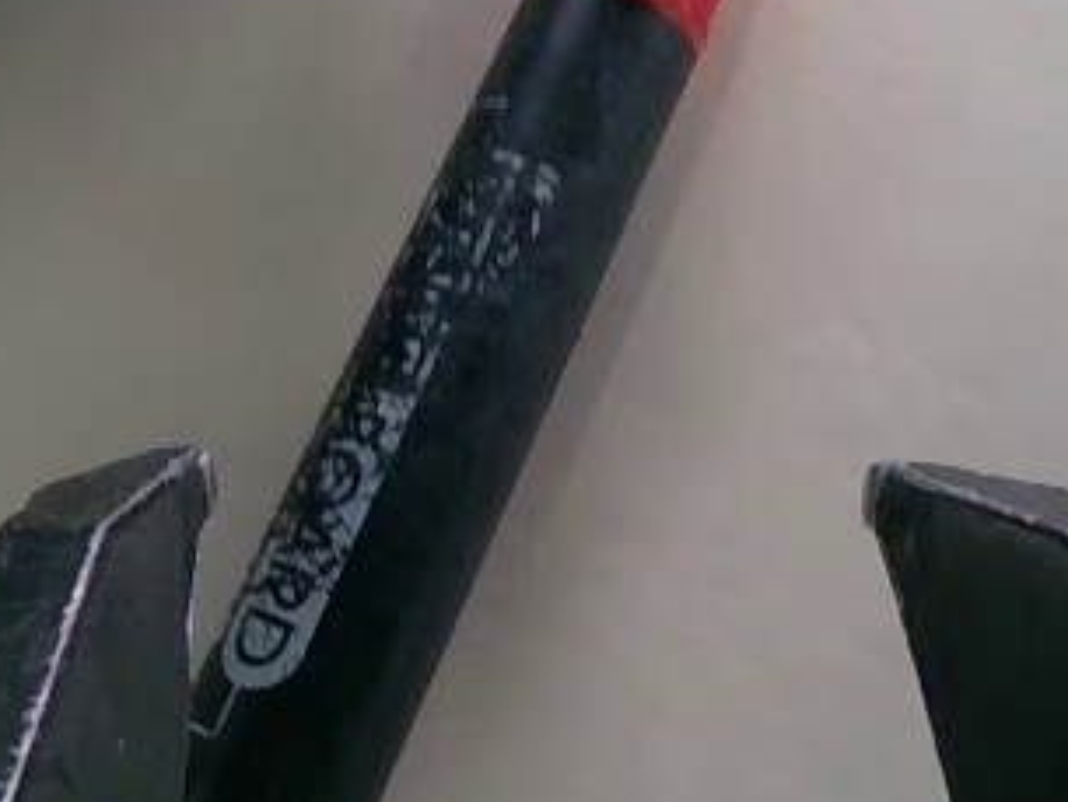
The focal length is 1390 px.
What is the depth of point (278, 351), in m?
0.136
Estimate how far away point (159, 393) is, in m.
0.135
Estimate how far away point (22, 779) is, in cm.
6.3
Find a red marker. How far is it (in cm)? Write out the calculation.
Pixel: (456, 351)
Edge pixels: (363, 339), (543, 416)
Span in pixels = sqrt((543 - 363)^2 + (416 - 339)^2) = 196 px
Real span ≈ 1.8 cm
Depth = focal length * real span / span in pixels = 1390 * 1.8 / 196 = 12.8 cm
